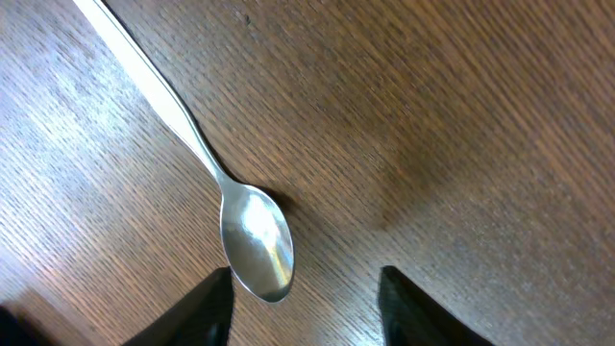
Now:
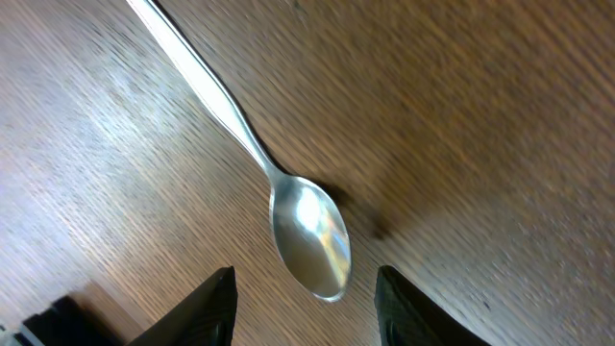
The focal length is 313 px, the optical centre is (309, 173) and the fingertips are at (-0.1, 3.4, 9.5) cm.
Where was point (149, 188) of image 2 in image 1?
[95, 192]
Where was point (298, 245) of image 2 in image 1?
[245, 250]
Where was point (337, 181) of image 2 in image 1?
[285, 189]
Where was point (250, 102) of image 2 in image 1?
[201, 110]
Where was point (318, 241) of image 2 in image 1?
[264, 247]
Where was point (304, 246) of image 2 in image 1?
[251, 252]
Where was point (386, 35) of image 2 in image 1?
[331, 54]
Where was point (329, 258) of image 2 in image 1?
[273, 263]
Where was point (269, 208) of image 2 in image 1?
[219, 214]
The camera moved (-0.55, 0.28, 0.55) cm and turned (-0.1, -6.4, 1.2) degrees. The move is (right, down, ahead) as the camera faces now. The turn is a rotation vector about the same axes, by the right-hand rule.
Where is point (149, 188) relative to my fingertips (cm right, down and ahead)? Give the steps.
Same point in image 1: (95, 192)
Lens distortion: small
Without the rotation = (95, 192) rotated by (0.1, 6.4, -1.2) degrees = (143, 194)
Disparity in x = 143 - 149 = -6 px, too small to triangulate
Depth ≈ 12.9 cm
Right of the camera = (x - centre x) * depth / focal length = (149 - 309) * 12.9 / 313 = -6.6 cm
Down from the camera = (y - centre y) * depth / focal length = (188 - 173) * 12.9 / 313 = 0.6 cm
Offset = (right, down, depth) - fingertips = (-6.6, 0.6, 12.9) - (-0.1, 3.4, 9.5) = (-6.5, -2.8, 3.4) cm
Between the fingers? no
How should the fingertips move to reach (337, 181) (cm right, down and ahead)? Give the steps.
Same point in image 1: (285, 189)
Lens distortion: small
Without the rotation = (285, 189) rotated by (0.1, 6.4, -1.2) degrees = (320, 189)
Disparity in x = 320 - 337 = -17 px
Pixels from centre = 320 - 309 = 11 px
Depth = (focal length * move right - pixels from centre * move ahead) / disparity = (313 * (-0.55) - 11 * 0.55) / (-17) = (-172.15 - 6.05) / (-17) = -178.2 / (-17) = 10.5 cm
Right of the camera = (x - centre x) * depth / focal length = (337 - 309) * 10.5 / 313 = 0.9 cm
Down from the camera = (y - centre y) * depth / focal length = (181 - 173) * 10.5 / 313 = 0.3 cm
Offset = (right, down, depth) - fingertips = (0.9, 0.3, 10.5) - (-0.1, 3.4, 9.5) = (1.0, -3.1, 1.0) cm
Between the fingers? no
